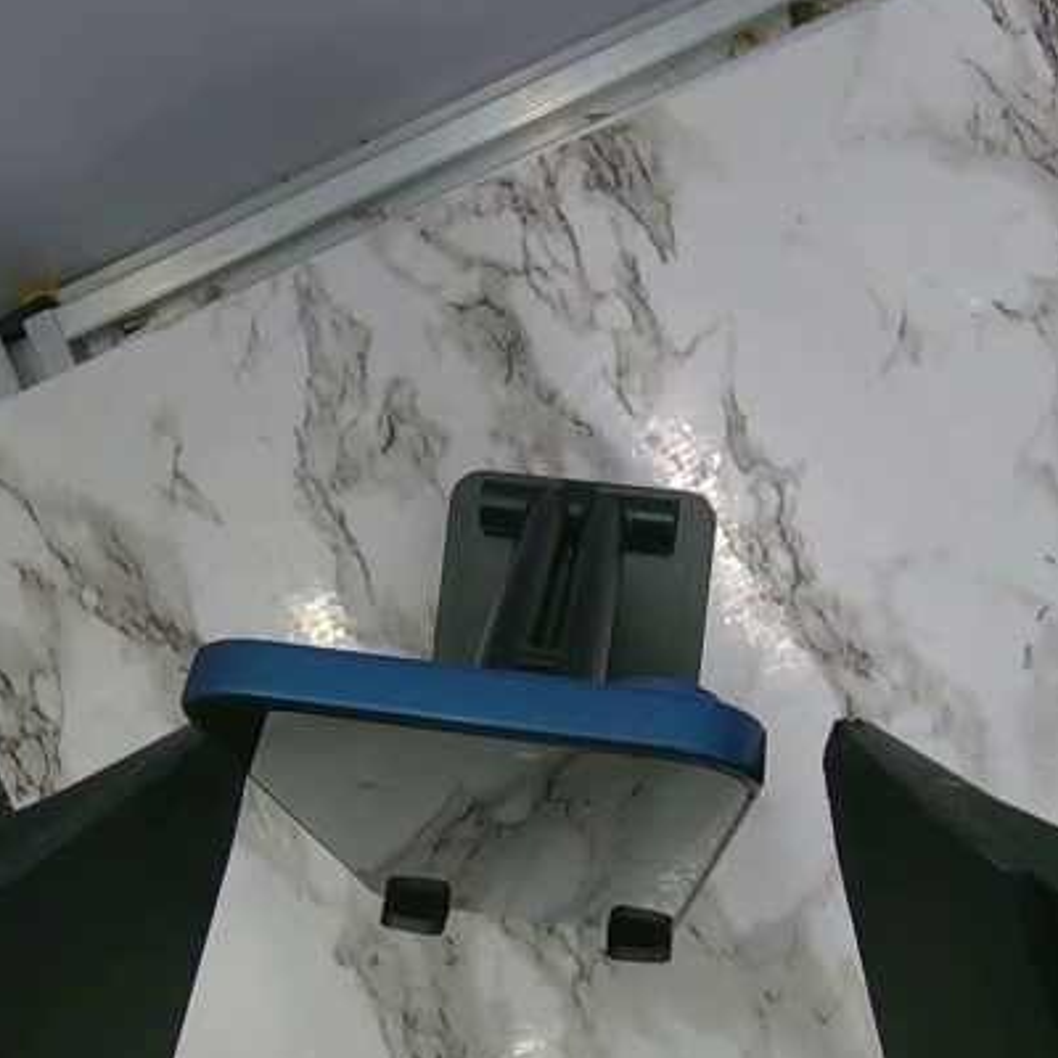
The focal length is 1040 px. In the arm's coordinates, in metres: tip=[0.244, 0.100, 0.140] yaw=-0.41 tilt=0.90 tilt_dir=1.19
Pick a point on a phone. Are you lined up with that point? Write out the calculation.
Phone: pixel (477, 723)
Where the gripper would land if it went straight down: (531, 748)
Offset right in the image ≈ -0.004 m
Offset up in the image ≈ 0.006 m
Image right, in the arm's axes = (cos(yaw), sin(yaw)) = (cos(-0.41), sin(-0.41)) = (0.917, -0.399)
Image up, in the arm's axes = (-sin(yaw), cos(yaw)) = (0.399, 0.917)
Move = offset right × image right + offset up × image up = -0.004 × (0.917, -0.399) + 0.006 × (0.399, 0.917) = (-0.001, 0.007) m
Target = tip + move = (0.244, 0.100) + (-0.001, 0.007) = (0.243, 0.107) m
Distance to move = √((-0.001)² + 0.007²) = 0.007 m
Lined up (within 0.02 m)? 0.007 < 0.02, so yes
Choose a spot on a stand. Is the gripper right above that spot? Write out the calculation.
Stand: pixel (577, 559)
Where the gripper would land if it went straight down: (531, 748)
Offset right in the image ≈ 0.004 m
Offset up in the image ≈ 0.034 m
Image right, in the arm's axes = (cos(yaw), sin(yaw)) = (cos(-0.41), sin(-0.41)) = (0.917, -0.399)
Image up, in the arm's axes = (-sin(yaw), cos(yaw)) = (0.399, 0.917)
Move = offset right × image right + offset up × image up = 0.004 × (0.917, -0.399) + 0.034 × (0.399, 0.917) = (0.017, 0.030) m
Target = tip + move = (0.244, 0.100) + (0.017, 0.030) = (0.261, 0.130) m
Distance to move = √(0.017² + 0.030²) = 0.034 m
Lined up (within 0.02 m)? 0.034 ≥ 0.02, so no
